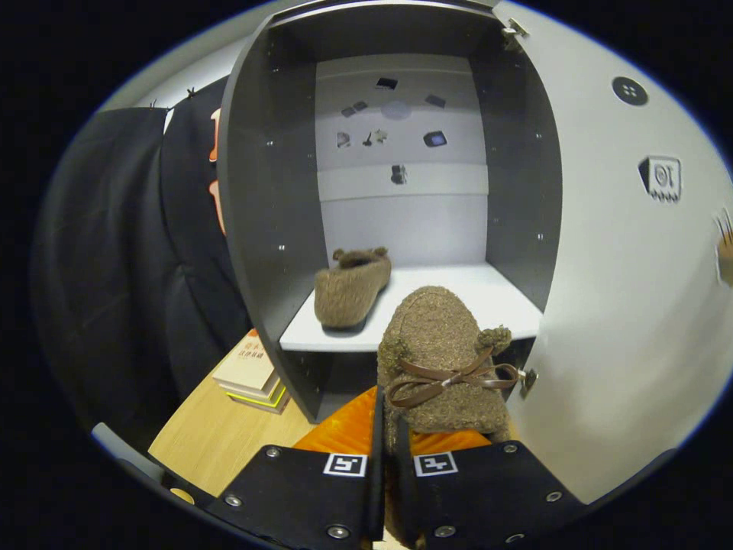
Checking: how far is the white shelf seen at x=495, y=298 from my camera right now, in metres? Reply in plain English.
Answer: Measured from the camera, the white shelf seen at x=495, y=298 is 0.333 metres away.
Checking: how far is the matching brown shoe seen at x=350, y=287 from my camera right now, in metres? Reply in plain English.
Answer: Measured from the camera, the matching brown shoe seen at x=350, y=287 is 0.260 metres away.
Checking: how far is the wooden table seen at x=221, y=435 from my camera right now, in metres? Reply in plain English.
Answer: Measured from the camera, the wooden table seen at x=221, y=435 is 0.389 metres away.
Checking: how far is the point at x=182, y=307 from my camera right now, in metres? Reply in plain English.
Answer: Measured from the camera, the point at x=182, y=307 is 0.818 metres away.
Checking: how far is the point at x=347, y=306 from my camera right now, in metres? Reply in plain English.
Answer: Measured from the camera, the point at x=347, y=306 is 0.257 metres away.
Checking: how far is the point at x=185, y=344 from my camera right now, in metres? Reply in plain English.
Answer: Measured from the camera, the point at x=185, y=344 is 0.810 metres away.
